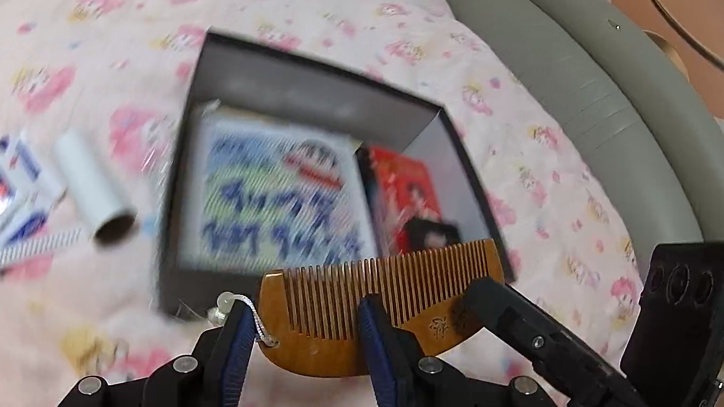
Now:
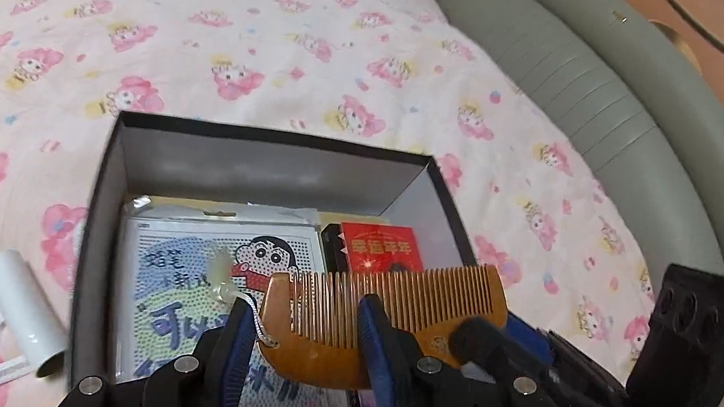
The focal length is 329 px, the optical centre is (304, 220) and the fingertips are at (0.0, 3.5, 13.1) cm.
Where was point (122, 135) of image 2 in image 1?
[206, 51]
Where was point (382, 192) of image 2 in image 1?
[403, 131]
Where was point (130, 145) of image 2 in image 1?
[209, 61]
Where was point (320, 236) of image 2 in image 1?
[354, 153]
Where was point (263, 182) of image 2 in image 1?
[307, 109]
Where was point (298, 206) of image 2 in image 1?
[334, 129]
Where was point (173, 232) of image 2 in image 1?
[235, 130]
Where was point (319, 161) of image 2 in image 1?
[354, 98]
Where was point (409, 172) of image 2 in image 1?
[425, 116]
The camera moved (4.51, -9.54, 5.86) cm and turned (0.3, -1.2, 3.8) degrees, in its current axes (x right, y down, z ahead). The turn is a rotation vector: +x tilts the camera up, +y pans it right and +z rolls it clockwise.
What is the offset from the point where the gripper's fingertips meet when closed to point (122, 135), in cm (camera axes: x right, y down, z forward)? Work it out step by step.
In image 1: (206, 51)
Lens distortion: too large to triangulate
Depth by eye ≈ 24.2 cm
Right of the camera ≈ -15.4 cm
Down from the camera ≈ -7.2 cm
From the fingertips = (right, down, depth) - fingertips = (-15.4, -7.2, 24.2) - (0.0, 3.5, 13.1) = (-15.4, -10.7, 11.1) cm
Would the fingertips close on that exact spot? no
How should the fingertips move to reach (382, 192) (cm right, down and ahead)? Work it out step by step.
In image 1: (403, 131)
Lens distortion: too large to triangulate
Depth by eye ≈ 35.5 cm
Right of the camera ≈ 8.7 cm
Down from the camera ≈ -3.0 cm
From the fingertips = (right, down, depth) - fingertips = (8.7, -3.0, 35.5) - (0.0, 3.5, 13.1) = (8.7, -6.5, 22.4) cm
Would the fingertips close on that exact spot? no
